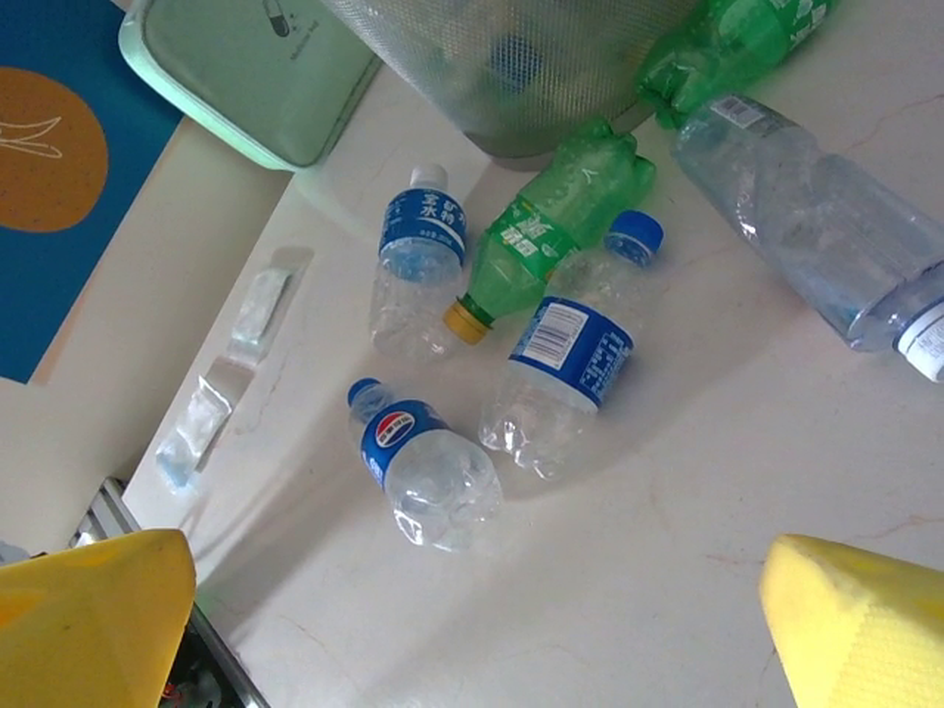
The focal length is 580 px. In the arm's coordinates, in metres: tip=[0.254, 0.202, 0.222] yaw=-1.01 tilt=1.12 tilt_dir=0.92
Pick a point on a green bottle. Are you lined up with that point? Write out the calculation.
Green bottle: pixel (738, 37)
Spot straight below the gripper: (769, 642)
Gap right in the picture ≈ 0.066 m (measured parallel to the ground, though from here the point appears left of the landing spot)
Gap up in the picture ≈ 0.297 m
Picture right, in the arm's axes = (cos(yaw), sin(yaw)) = (cos(-1.01), sin(-1.01)) = (0.532, -0.847)
Picture up, in the arm's axes = (-sin(yaw), cos(yaw)) = (0.847, 0.532)
Move = gap right × picture right + gap up × picture up = 0.066 × (0.532, -0.847) + 0.297 × (0.847, 0.532) = (0.287, 0.102) m
New position = tip + move = (0.254, 0.202) + (0.287, 0.102) = (0.541, 0.304) m
Distance to move = √(0.287² + 0.102²) = 0.305 m
Lined up (within 0.02 m)? 0.305 ≥ 0.02, so no
